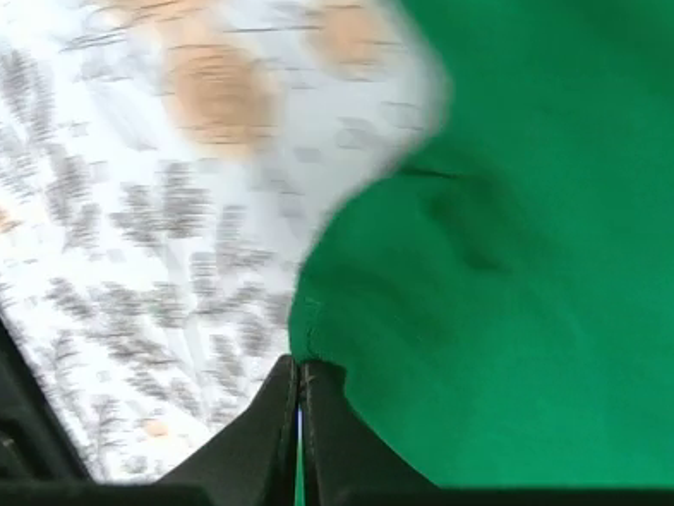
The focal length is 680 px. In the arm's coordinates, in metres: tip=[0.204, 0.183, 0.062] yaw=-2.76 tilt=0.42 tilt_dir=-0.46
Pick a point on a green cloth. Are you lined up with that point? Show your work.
Green cloth: at (592, 290)
Where the gripper would land: (351, 261)
Gap right in the picture ≈ 0.063 m
Gap up in the picture ≈ 0.003 m
Picture right, in the arm's axes = (cos(yaw), sin(yaw)) = (cos(-2.76), sin(-2.76)) = (-0.928, -0.372)
Picture up, in the arm's axes = (-sin(yaw), cos(yaw)) = (0.372, -0.928)
Move = gap right * picture right + gap up * picture up = 0.063 * (-0.928, -0.372) + 0.003 * (0.372, -0.928) = (-0.057, -0.026) m
Target = tip + move = (0.204, 0.183) + (-0.057, -0.026) = (0.147, 0.157) m
Length of the move = sqrt((-0.057)^2 + (-0.026)^2) = 0.063 m
Lined up (within 0.02 m)? 0.063 >= 0.02, so no
